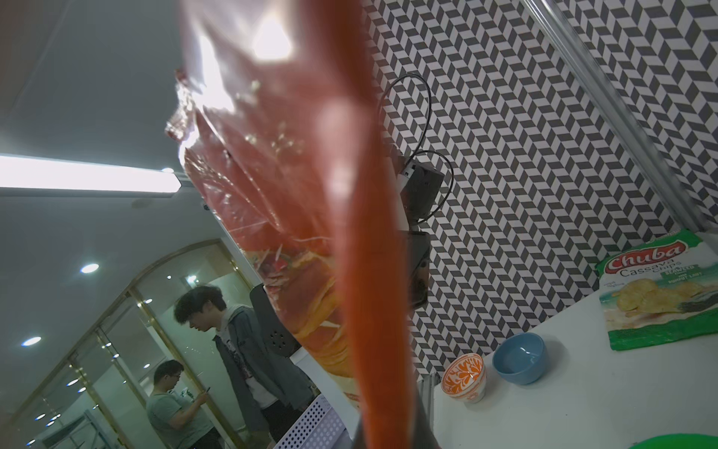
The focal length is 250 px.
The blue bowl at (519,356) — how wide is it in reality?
roughly 116 mm

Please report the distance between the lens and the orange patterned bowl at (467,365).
roughly 596 mm

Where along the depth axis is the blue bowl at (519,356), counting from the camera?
roughly 554 mm

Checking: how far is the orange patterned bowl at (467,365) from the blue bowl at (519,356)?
roughly 115 mm

